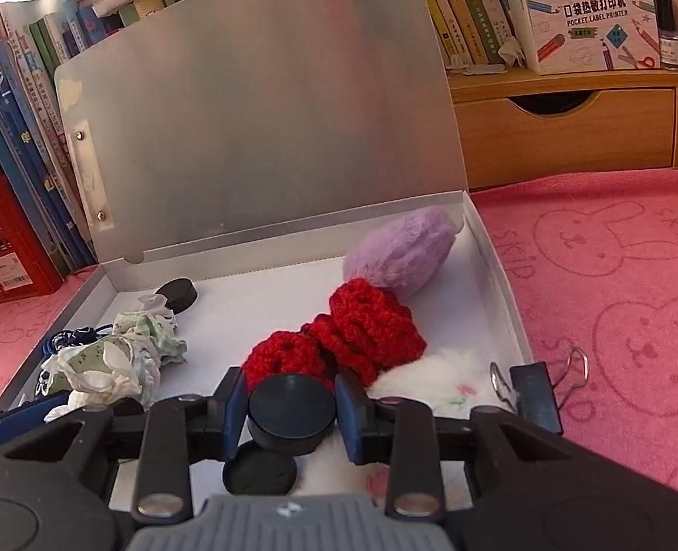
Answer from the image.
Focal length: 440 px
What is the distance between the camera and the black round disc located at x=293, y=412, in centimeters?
12.7 centimeters
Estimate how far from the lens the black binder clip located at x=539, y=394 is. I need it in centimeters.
14.2 centimeters
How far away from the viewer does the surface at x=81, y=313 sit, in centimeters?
29.9 centimeters
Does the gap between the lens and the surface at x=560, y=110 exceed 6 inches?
yep
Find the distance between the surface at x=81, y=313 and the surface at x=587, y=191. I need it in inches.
15.9 inches
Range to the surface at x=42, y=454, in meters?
0.064 meters
